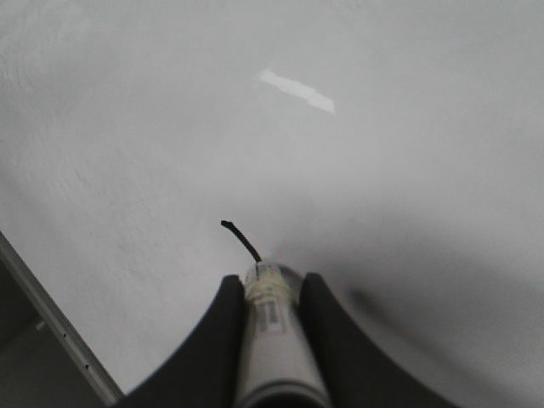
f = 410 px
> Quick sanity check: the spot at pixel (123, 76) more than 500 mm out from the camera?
No.
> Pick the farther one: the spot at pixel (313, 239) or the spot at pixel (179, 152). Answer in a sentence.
Seen from the camera, of the spot at pixel (313, 239) and the spot at pixel (179, 152) the further one is the spot at pixel (179, 152).
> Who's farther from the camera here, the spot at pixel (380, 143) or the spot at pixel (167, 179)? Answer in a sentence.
Between the spot at pixel (167, 179) and the spot at pixel (380, 143), the one that lies farther from the camera is the spot at pixel (167, 179).
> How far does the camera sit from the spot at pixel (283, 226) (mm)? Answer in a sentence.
The z-distance from the camera to the spot at pixel (283, 226) is 178 mm.
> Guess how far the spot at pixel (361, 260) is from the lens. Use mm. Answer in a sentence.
Judging by eye, the spot at pixel (361, 260) is 160 mm from the camera.
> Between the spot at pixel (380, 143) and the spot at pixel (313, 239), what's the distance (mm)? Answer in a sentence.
distance from the spot at pixel (380, 143) to the spot at pixel (313, 239) is roughly 48 mm
